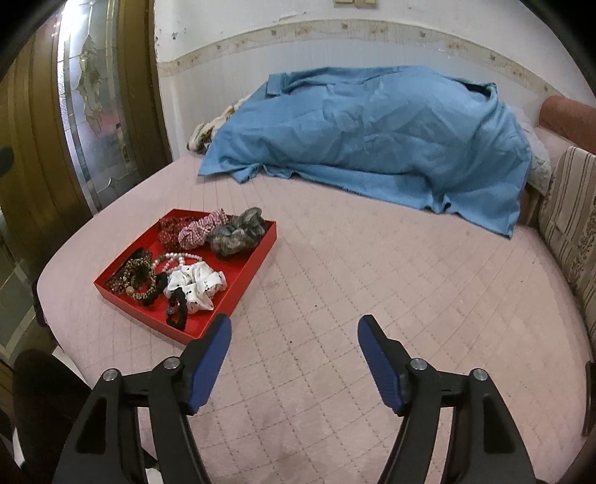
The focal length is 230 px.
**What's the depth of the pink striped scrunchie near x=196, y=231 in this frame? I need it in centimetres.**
34.1 cm

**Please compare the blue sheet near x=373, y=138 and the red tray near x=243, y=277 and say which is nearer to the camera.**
The red tray

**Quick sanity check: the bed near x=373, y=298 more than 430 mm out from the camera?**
No

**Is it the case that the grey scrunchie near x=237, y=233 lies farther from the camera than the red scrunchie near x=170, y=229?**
No

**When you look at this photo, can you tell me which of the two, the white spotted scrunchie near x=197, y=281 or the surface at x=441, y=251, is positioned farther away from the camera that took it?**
The surface at x=441, y=251

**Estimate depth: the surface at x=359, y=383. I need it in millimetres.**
205 mm

